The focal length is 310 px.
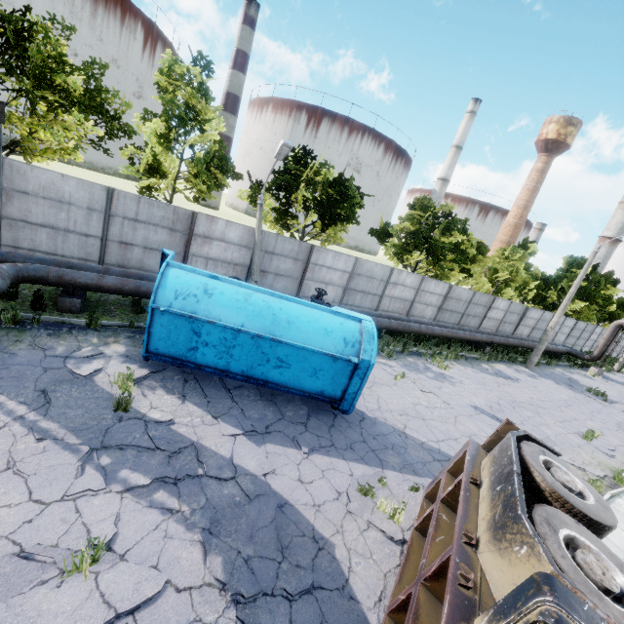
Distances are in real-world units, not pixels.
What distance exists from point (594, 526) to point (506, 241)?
8814 cm

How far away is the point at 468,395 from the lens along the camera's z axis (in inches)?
537

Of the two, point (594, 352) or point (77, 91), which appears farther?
point (594, 352)

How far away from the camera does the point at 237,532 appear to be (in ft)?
16.3

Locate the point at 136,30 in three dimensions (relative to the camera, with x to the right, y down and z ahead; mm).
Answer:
(-33632, -53756, 59625)

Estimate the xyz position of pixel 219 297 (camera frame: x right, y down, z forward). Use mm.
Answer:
(-2254, -346, 7633)

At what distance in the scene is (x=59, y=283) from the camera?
9125 mm

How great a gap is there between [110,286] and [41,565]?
25.2 feet

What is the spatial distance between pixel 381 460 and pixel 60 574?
6209mm

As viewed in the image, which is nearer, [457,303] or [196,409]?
[196,409]

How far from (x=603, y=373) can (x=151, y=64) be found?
9062 cm

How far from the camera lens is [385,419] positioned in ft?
31.4

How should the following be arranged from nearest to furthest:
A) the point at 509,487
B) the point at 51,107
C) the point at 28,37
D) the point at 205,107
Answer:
the point at 509,487 → the point at 28,37 → the point at 51,107 → the point at 205,107

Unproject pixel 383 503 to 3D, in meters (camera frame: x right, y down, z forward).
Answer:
(1.44, 3.84, 6.26)

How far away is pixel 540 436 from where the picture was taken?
39.5 ft

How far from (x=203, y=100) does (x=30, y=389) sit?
1512cm

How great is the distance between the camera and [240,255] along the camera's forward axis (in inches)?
565

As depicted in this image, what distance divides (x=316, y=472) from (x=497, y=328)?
86.2ft

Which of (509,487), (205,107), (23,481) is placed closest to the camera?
(509,487)

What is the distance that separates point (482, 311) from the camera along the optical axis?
25.0 metres

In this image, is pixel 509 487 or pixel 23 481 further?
pixel 23 481

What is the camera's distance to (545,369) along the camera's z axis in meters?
23.6

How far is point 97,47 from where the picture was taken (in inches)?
2188
